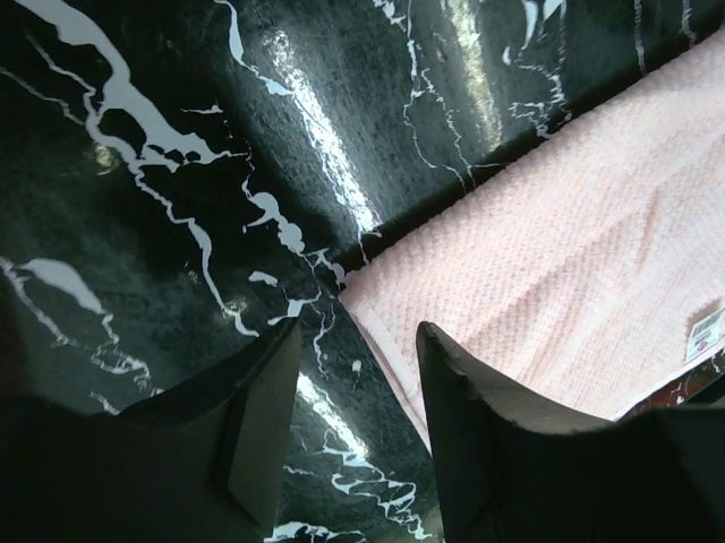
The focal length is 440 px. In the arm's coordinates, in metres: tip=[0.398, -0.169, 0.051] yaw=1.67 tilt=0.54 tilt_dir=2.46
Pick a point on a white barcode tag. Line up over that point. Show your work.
White barcode tag: at (706, 330)
Where the gripper would land: (323, 282)
Offset right in the image ~ 0.280 m
Offset up in the image ~ -0.092 m
Image right, in the arm's axes = (cos(yaw), sin(yaw)) = (cos(1.67), sin(1.67)) = (-0.099, 0.995)
Image up, in the arm's axes = (-sin(yaw), cos(yaw)) = (-0.995, -0.099)
Move = offset right * image right + offset up * image up = 0.280 * (-0.099, 0.995) + (-0.092) * (-0.995, -0.099) = (0.064, 0.288) m
Goal = tip + move = (0.398, -0.169) + (0.064, 0.288) = (0.462, 0.119) m
Length of the move = sqrt(0.064**2 + 0.288**2) = 0.295 m
Lined up before moving (within 0.02 m)? 0.295 >= 0.02, so no
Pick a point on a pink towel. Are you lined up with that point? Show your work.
Pink towel: at (574, 272)
Where the gripper would land: (323, 282)
Offset right in the image ~ 0.131 m
Offset up in the image ~ -0.016 m (measured parallel to the ground, though from here the point appears above the landing spot)
Image right, in the arm's axes = (cos(yaw), sin(yaw)) = (cos(1.67), sin(1.67)) = (-0.099, 0.995)
Image up, in the arm's axes = (-sin(yaw), cos(yaw)) = (-0.995, -0.099)
Move = offset right * image right + offset up * image up = 0.131 * (-0.099, 0.995) + (-0.016) * (-0.995, -0.099) = (0.003, 0.132) m
Goal = tip + move = (0.398, -0.169) + (0.003, 0.132) = (0.401, -0.037) m
Length of the move = sqrt(0.003**2 + 0.132**2) = 0.132 m
Lined up (within 0.02 m)? 0.132 >= 0.02, so no
